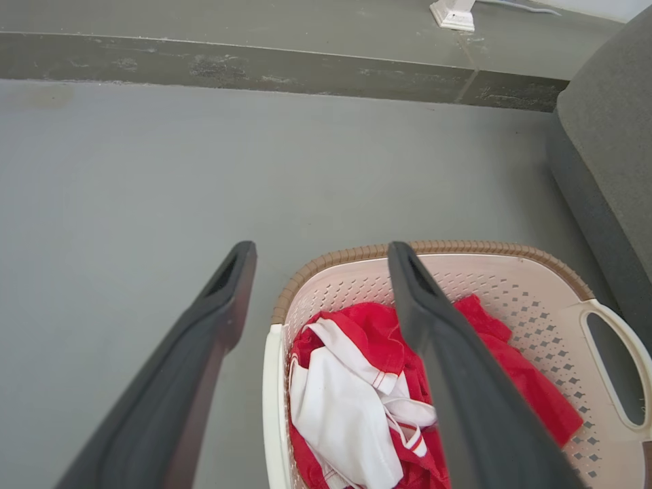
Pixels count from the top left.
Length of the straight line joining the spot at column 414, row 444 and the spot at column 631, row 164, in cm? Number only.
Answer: 38.9
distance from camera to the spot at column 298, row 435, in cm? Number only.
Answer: 29.1
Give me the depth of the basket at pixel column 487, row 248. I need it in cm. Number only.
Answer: 29.8
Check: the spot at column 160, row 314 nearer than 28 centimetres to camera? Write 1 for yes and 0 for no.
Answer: 0
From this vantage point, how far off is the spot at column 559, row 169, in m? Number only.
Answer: 0.492
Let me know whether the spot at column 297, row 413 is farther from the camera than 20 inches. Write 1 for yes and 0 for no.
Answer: 0
